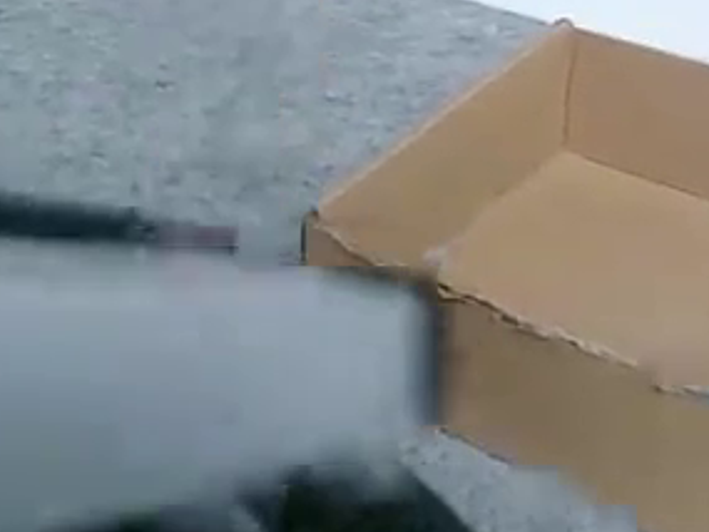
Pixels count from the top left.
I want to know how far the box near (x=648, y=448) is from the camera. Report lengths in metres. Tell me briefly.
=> It's roughly 0.264 m from the lens.
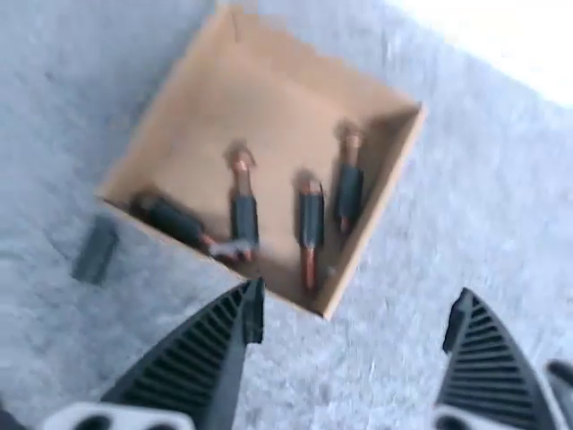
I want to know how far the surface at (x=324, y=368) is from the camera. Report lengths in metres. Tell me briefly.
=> It's roughly 0.274 m from the lens.
